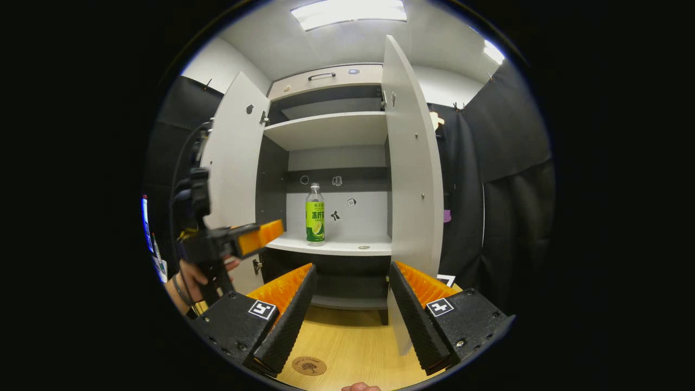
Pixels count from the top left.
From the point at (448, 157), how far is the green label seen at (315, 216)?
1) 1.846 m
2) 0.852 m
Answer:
2
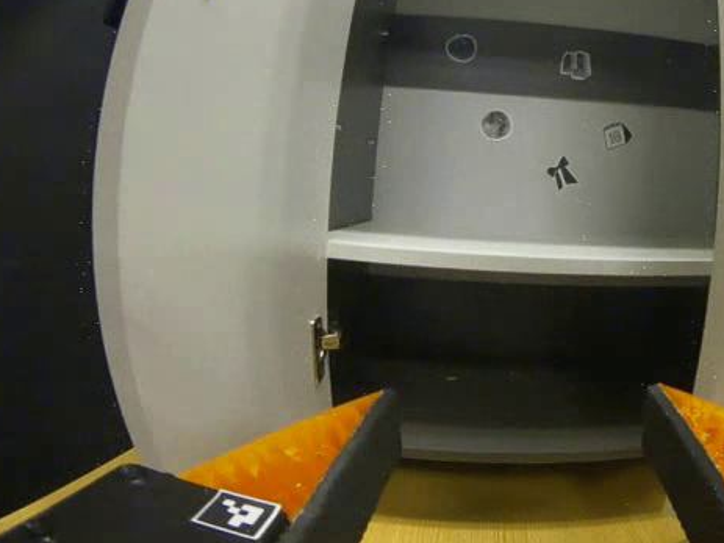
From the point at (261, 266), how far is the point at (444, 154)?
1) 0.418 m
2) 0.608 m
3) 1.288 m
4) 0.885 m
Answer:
1
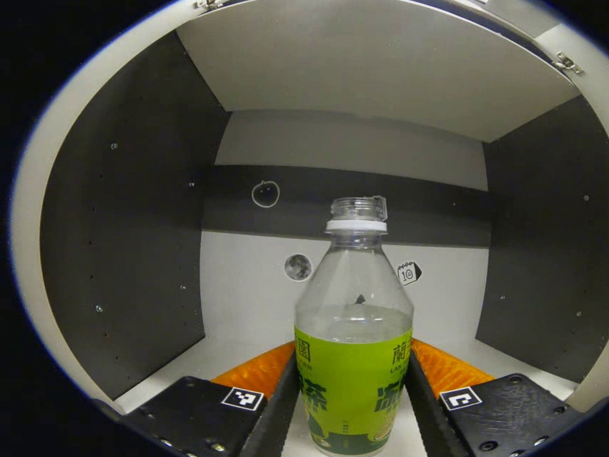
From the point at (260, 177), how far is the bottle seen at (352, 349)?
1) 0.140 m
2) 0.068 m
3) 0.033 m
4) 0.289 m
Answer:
4
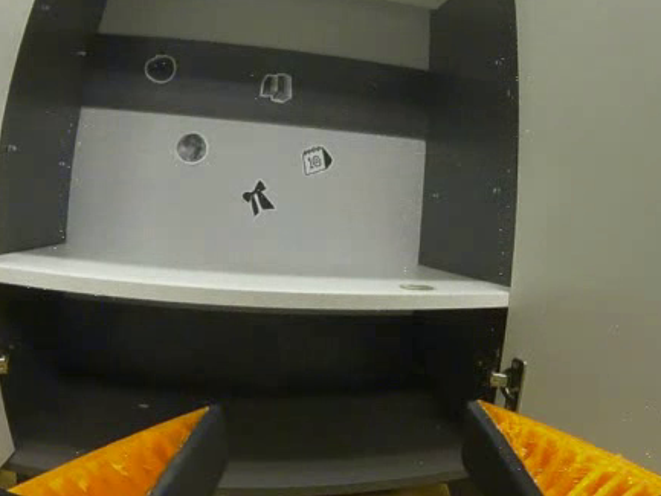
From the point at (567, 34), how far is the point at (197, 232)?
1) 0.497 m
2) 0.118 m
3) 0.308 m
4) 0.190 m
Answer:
1
